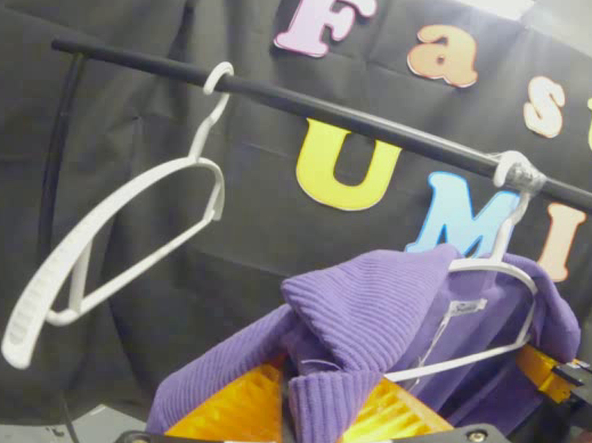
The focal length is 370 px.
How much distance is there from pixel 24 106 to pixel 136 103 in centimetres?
43.5

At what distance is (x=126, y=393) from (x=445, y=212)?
1.529 m

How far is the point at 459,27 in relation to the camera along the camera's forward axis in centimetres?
110.6

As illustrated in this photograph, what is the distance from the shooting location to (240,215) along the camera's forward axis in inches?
47.17

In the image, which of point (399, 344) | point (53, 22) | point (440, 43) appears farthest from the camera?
point (440, 43)

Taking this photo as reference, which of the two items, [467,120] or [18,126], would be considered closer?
[18,126]

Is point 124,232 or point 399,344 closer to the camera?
point 399,344

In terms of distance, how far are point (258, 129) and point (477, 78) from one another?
83.5 centimetres

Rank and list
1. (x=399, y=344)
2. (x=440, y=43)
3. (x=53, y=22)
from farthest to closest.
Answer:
(x=440, y=43)
(x=53, y=22)
(x=399, y=344)

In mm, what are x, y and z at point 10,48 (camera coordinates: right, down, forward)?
(-744, -462, 614)

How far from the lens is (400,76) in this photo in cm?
114.8

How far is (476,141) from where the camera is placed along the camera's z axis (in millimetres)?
1141

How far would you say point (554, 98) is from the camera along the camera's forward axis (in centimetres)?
108.5

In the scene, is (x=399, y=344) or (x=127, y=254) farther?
(x=127, y=254)

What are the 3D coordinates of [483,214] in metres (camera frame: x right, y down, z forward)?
(0.649, -0.006, 1.152)

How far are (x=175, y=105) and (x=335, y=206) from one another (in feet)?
2.225

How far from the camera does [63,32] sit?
0.740m

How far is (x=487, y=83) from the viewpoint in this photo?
1.119 meters

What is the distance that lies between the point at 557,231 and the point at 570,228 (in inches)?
2.55

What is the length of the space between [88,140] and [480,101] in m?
1.349

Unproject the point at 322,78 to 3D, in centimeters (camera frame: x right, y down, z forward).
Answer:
(9.2, -56.0, 116.5)

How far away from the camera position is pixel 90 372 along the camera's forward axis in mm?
1158

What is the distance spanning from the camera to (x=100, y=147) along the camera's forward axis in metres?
1.031
